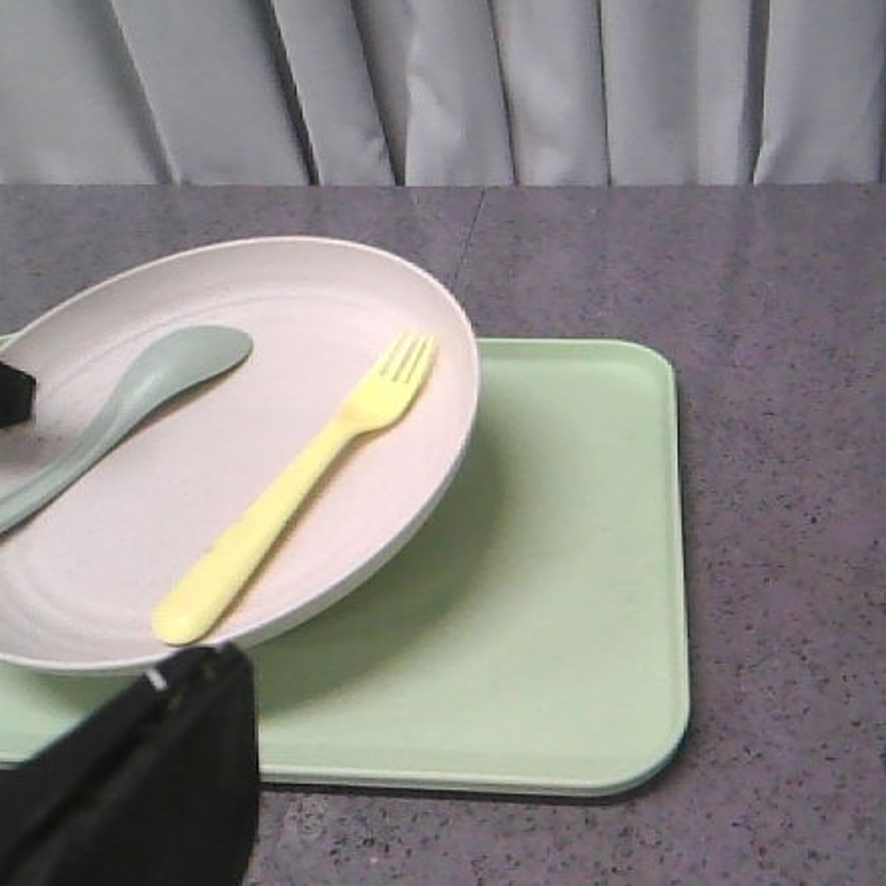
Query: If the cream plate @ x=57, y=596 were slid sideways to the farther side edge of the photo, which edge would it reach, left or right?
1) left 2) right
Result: 2)
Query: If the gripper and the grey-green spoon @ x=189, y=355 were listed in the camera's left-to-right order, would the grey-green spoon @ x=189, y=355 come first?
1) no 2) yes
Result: 2)
